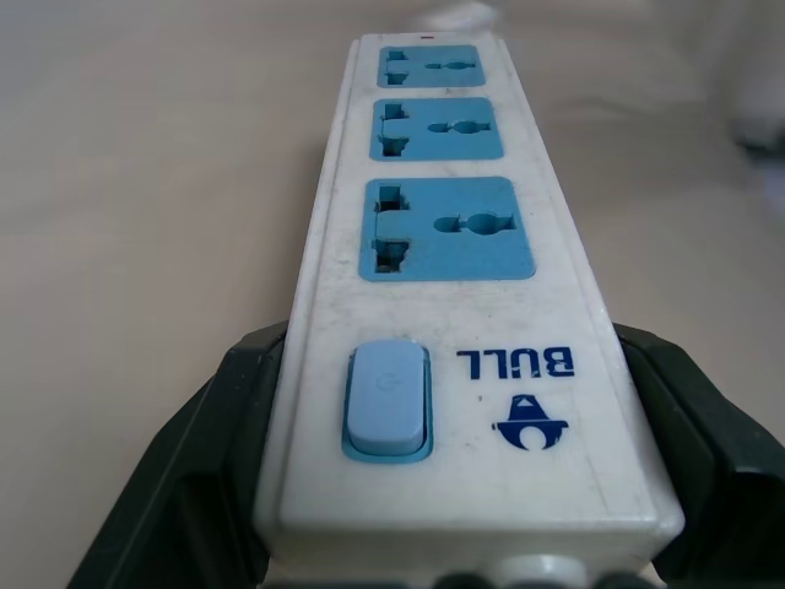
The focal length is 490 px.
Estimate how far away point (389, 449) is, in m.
0.065
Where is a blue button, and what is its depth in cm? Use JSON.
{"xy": [385, 411], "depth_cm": 6.6}
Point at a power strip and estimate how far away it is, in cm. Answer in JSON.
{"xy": [459, 428], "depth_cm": 6.7}
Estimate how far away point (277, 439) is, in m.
0.068
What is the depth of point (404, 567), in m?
0.066
